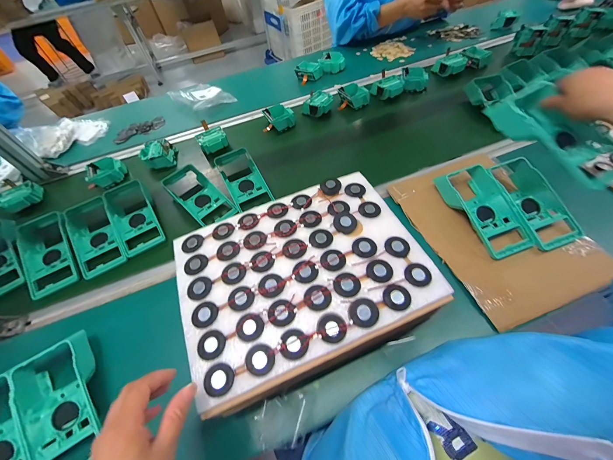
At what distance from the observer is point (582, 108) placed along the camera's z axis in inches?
14.59

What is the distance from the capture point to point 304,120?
782 mm

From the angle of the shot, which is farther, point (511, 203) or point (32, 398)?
point (511, 203)

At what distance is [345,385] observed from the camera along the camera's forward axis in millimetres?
376

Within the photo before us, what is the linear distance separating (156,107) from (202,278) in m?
0.823

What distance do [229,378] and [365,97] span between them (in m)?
0.781

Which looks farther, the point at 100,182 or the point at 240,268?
the point at 100,182

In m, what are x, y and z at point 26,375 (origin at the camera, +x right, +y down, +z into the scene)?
(-0.415, 0.216, 0.390)

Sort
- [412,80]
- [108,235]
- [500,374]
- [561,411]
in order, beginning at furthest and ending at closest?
[412,80], [108,235], [500,374], [561,411]

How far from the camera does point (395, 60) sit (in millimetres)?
960

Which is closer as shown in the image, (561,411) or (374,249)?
(561,411)

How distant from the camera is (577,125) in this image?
0.390 m

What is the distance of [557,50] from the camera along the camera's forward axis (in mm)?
757

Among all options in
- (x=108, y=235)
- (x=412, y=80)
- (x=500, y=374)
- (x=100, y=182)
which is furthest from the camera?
(x=412, y=80)

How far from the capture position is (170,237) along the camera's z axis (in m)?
0.567

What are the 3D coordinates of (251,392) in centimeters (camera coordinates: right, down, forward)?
(-6.0, 17.7, 28.5)

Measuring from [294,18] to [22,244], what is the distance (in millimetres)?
2572

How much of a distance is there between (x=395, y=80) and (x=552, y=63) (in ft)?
1.477

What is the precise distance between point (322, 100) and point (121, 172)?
23.23 inches

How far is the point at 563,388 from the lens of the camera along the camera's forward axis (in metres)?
0.200

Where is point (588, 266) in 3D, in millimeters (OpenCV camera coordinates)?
(463, 59, 431)

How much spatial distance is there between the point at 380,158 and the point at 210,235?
1.876 ft

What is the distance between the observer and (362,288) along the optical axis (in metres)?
0.337
